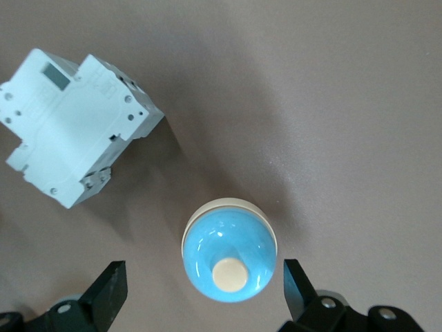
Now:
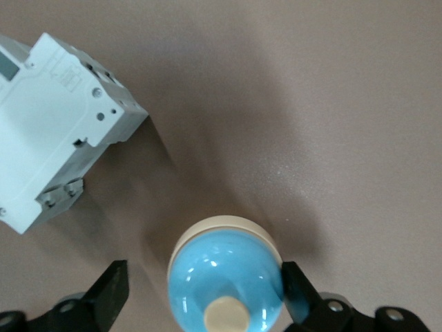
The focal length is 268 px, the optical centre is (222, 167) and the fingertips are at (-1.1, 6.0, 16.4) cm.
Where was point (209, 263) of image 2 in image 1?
[216, 234]
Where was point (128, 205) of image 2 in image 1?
[147, 189]
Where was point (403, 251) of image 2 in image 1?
[374, 228]
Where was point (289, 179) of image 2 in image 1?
[279, 168]
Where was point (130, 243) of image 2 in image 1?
[149, 220]
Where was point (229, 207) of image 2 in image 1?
[230, 190]
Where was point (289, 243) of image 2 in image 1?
[279, 221]
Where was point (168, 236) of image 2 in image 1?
[180, 215]
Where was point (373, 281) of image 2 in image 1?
[349, 253]
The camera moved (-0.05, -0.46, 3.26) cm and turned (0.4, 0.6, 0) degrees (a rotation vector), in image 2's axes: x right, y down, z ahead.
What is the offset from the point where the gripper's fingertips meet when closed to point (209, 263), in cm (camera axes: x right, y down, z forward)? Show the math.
In image 1: (216, 234)
Lens distortion: small
With the camera's turn undone = (216, 234) rotated by (-0.4, -0.6, 0) degrees = (213, 236)
Disparity in y = 236 − 263 = -27 px
Pixels from centre = 236 − 167 = 69 px
Depth = (focal length × move down − pixels from centre × move ahead) / disparity = (268 × (-0.46) − 69 × 3.26) / (-27) = (-123.28 − 224.94) / (-27) = -348.22 / (-27) = 12.9 cm
Right of the camera = (x − centre x) × depth / focal length = (209 − 222) × 12.9 / 268 = -0.6 cm
Down from the camera = (y − centre y) × depth / focal length = (263 − 167) × 12.9 / 268 = 4.6 cm
Offset = (right, down, depth) − fingertips = (-0.6, 4.6, 12.9) − (-1.1, 6.0, 16.4) = (0.5, -1.4, -3.5) cm
If I closed now, would that point be between the fingertips? maybe
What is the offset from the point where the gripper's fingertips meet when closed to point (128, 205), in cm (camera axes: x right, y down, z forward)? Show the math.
In image 1: (147, 189)
Lens distortion: small
With the camera's turn undone = (147, 189) rotated by (-0.4, -0.6, 0) degrees = (144, 191)
Disparity in x = 144 − 128 = 16 px
Pixels from centre = 144 − 222 = -78 px
Depth = (focal length × move right − pixels from centre × move ahead) / disparity = (268 × (-0.05) − (-78) × 3.26) / 16 = (-13.4 − (-254.28)) / 16 = 240.88 / 16 = 15.1 cm
Right of the camera = (x − centre x) × depth / focal length = (128 − 222) × 15.1 / 268 = -5.3 cm
Down from the camera = (y − centre y) × depth / focal length = (205 − 167) × 15.1 / 268 = 2.1 cm
Offset = (right, down, depth) − fingertips = (-5.3, 2.1, 15.1) − (-1.1, 6.0, 16.4) = (-4.2, -3.9, -1.3) cm
If I closed now, would that point be between the fingertips? no
